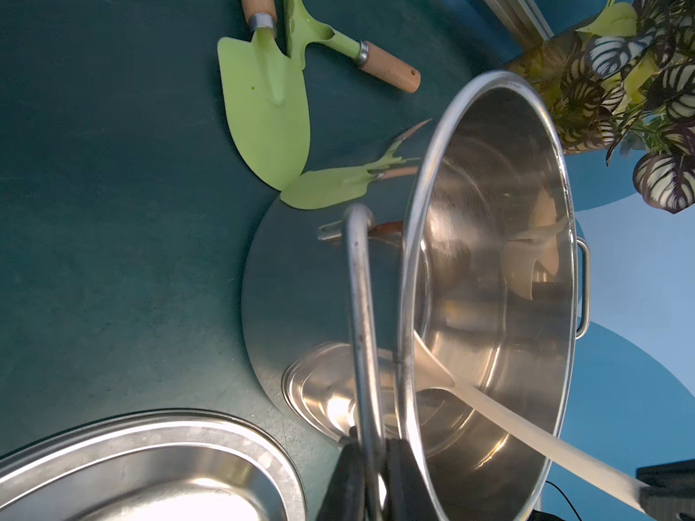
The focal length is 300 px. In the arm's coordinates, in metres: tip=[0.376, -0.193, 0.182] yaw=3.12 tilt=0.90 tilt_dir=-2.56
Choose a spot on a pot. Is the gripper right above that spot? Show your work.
Pot: at (470, 257)
Where the gripper would land: (381, 432)
Gap right in the picture: about 0.220 m
Gap up in the picture: about 0.055 m
Picture right, in the arm's axes = (cos(yaw), sin(yaw)) = (cos(3.12), sin(3.12)) = (-1.000, 0.022)
Picture up, in the arm's axes = (-sin(yaw), cos(yaw)) = (-0.022, -1.000)
Move = gap right * picture right + gap up * picture up = 0.220 * (-1.000, 0.022) + 0.055 * (-0.022, -1.000) = (-0.221, -0.050) m
New position = tip + move = (0.376, -0.193) + (-0.221, -0.050) = (0.155, -0.243) m
Length of the move = sqrt((-0.221)^2 + (-0.050)^2) = 0.227 m
Lined up (within 0.02 m)? 0.227 >= 0.02, so no
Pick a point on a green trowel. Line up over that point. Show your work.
Green trowel: at (261, 76)
Where the gripper would land: (381, 432)
Gap right in the picture: about 0.033 m (measured parallel to the ground, though from here the point appears left of the landing spot)
Gap up in the picture: about 0.184 m
Picture right, in the arm's axes = (cos(yaw), sin(yaw)) = (cos(3.12), sin(3.12)) = (-1.000, 0.022)
Picture up, in the arm's axes = (-sin(yaw), cos(yaw)) = (-0.022, -1.000)
Move = gap right * picture right + gap up * picture up = 0.033 * (-1.000, 0.022) + 0.184 * (-0.022, -1.000) = (-0.037, -0.183) m
New position = tip + move = (0.376, -0.193) + (-0.037, -0.183) = (0.339, -0.376) m
Length of the move = sqrt((-0.037)^2 + (-0.183)^2) = 0.187 m
Lined up before the move (within 0.02 m)? 0.187 >= 0.02, so no
